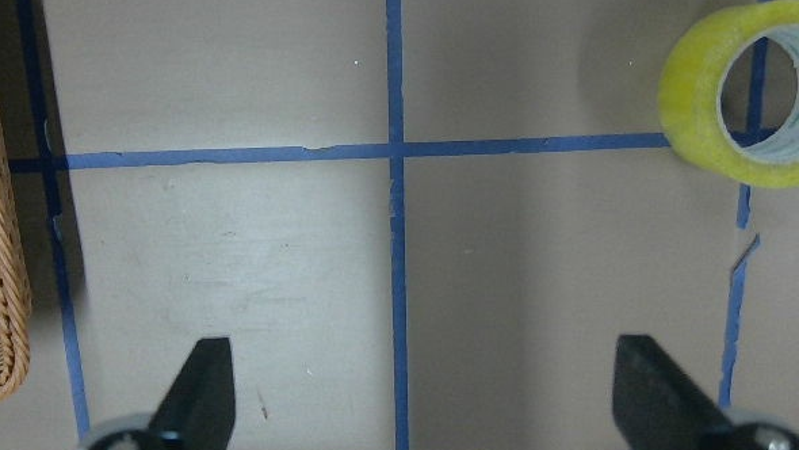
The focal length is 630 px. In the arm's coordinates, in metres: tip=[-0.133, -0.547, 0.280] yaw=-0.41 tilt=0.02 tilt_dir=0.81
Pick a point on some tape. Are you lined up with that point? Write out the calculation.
Tape: pixel (704, 56)
Where the gripper would land: (400, 177)
Error right in the image ≈ 0.176 m
Error up in the image ≈ 0.077 m
Image right, in the arm's axes = (cos(yaw), sin(yaw)) = (cos(-0.41), sin(-0.41)) = (0.917, -0.399)
Image up, in the arm's axes = (-sin(yaw), cos(yaw)) = (0.399, 0.917)
Move = error right × image right + error up × image up = 0.176 × (0.917, -0.399) + 0.077 × (0.399, 0.917) = (0.192, 0.000) m
New position = tip + move = (-0.133, -0.547) + (0.192, 0.000) = (0.059, -0.547) m
Distance to move = √(0.192² + 0.000²) = 0.192 m
Lined up (within 0.02 m)? 0.192 ≥ 0.02, so no
